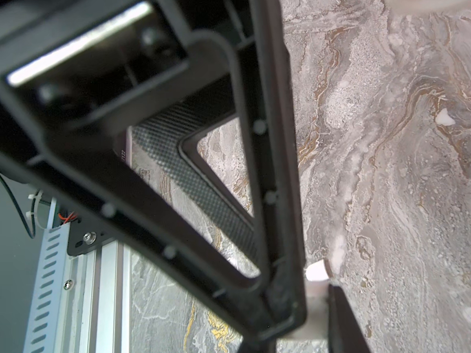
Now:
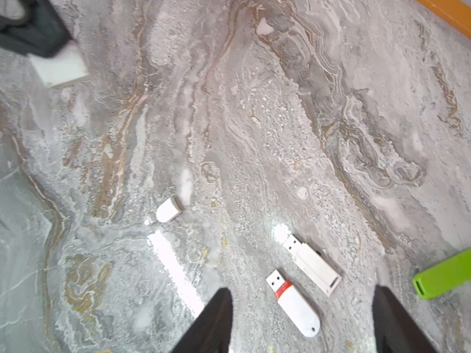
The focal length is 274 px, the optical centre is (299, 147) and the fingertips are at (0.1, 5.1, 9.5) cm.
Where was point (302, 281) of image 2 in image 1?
out of view
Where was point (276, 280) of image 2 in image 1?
out of view
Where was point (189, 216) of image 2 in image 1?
[336, 286]
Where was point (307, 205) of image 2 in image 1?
out of view
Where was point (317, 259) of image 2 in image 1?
out of view
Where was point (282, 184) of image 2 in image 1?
[446, 294]
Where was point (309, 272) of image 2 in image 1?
out of view
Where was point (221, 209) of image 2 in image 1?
[370, 294]
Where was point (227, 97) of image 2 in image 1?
[395, 177]
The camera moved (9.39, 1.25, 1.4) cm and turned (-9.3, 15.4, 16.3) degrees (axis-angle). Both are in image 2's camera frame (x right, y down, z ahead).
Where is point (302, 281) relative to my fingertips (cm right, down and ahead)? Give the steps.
Same point in image 1: out of view, so can't triangulate
Depth ≈ 23.5 cm
Right of the camera ≈ 0.2 cm
Down from the camera ≈ 10.7 cm
Offset = (right, down, depth) - fingertips = (0.2, 10.7, 23.5) - (0.1, 5.1, 9.5) = (0.1, 5.6, 14.0) cm
If I closed now, would that point be between the fingertips? no
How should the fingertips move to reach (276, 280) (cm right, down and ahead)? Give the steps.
Same point in image 1: out of view, so can't triangulate
Depth ≈ 23.1 cm
Right of the camera ≈ -1.9 cm
Down from the camera ≈ 10.4 cm
Offset = (right, down, depth) - fingertips = (-1.9, 10.4, 23.1) - (0.1, 5.1, 9.5) = (-2.0, 5.3, 13.6) cm
If I closed now, would that point be between the fingertips? no
